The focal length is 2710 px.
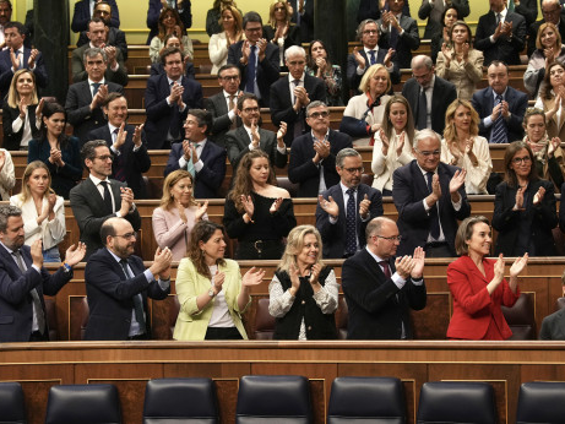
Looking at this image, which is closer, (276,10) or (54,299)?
(54,299)

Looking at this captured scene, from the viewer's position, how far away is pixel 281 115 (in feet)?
54.2

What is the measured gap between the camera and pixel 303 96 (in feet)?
53.3

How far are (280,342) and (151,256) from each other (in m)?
3.66

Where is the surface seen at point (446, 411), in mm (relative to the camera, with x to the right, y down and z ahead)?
(648, 786, 10684)

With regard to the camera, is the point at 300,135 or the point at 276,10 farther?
the point at 276,10

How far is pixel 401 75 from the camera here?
1901cm

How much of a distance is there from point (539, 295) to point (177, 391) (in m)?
2.25

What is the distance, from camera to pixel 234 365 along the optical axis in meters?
11.4

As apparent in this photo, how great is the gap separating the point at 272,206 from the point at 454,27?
4.41 metres

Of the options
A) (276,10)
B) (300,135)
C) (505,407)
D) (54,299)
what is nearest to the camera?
(505,407)

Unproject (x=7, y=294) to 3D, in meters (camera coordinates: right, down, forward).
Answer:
(-1.21, 0.36, 11.92)

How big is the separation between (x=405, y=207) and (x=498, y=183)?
1535mm

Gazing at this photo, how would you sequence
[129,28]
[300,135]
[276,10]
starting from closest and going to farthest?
1. [300,135]
2. [276,10]
3. [129,28]

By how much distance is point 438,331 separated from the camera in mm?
12778

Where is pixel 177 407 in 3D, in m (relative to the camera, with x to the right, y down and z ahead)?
(-0.43, 0.80, 11.14)

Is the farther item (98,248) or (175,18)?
(175,18)

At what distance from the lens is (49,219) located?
14.0 m

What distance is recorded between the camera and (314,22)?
66.3 ft

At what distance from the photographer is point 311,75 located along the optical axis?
17.5 meters

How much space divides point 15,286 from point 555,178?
3.82 m

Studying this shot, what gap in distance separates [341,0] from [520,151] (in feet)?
21.8

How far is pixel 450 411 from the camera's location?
10.7m
